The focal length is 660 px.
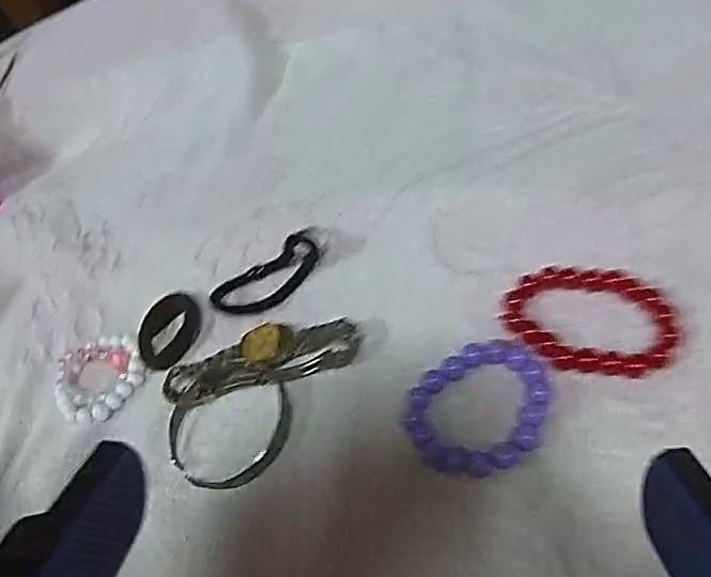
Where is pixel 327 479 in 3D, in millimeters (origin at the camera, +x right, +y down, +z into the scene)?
(-11, 74, 247)

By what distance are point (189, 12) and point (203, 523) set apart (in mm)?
535

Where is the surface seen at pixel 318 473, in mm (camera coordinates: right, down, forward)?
(-15, 73, 251)

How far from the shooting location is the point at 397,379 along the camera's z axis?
0.872 feet

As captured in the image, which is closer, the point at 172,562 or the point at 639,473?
the point at 639,473

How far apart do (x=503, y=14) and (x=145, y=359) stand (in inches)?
13.67

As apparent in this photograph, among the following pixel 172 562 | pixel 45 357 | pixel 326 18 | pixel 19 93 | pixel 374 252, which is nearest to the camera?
pixel 172 562

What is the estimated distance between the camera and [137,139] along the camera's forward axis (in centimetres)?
56.1

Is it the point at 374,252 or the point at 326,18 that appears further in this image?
the point at 326,18

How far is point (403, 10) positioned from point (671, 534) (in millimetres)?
514

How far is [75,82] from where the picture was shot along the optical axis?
0.648 metres

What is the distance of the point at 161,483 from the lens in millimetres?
278

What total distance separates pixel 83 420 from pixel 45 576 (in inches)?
10.75

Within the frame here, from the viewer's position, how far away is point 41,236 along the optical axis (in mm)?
481

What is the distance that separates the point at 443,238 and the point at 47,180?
0.473 m

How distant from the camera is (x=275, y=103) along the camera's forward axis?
0.488 meters

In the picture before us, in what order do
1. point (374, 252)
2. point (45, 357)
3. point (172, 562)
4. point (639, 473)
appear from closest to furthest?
point (639, 473) < point (172, 562) < point (374, 252) < point (45, 357)

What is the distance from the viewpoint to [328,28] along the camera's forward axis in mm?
556

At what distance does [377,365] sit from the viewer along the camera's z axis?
27.4cm

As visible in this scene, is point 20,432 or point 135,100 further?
point 135,100

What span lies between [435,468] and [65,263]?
1.069 ft

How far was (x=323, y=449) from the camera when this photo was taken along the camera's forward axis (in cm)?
25.7

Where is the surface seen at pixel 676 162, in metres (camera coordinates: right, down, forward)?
(0.152, -0.059, 0.282)
